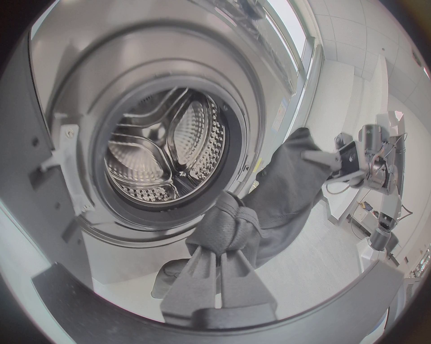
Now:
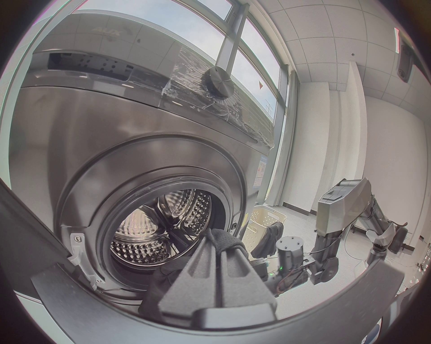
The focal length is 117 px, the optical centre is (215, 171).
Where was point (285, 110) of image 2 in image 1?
[305, 82]
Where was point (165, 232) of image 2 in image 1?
[170, 179]
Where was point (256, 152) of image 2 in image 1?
[279, 89]
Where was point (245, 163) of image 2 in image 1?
[268, 94]
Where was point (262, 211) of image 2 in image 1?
hidden
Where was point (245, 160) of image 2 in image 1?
[269, 91]
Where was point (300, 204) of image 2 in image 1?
hidden
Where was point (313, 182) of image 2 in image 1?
hidden
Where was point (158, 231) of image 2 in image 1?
[163, 176]
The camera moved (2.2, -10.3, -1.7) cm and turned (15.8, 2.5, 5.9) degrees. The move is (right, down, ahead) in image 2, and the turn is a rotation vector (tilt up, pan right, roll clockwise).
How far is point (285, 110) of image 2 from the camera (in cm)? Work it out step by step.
Match in image 1: (305, 82)
Lens distortion: too large to triangulate
Estimated depth ≈ 184.1 cm
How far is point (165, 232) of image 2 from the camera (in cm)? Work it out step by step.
Match in image 1: (170, 179)
Lens distortion: too large to triangulate
Estimated depth ≈ 52.5 cm
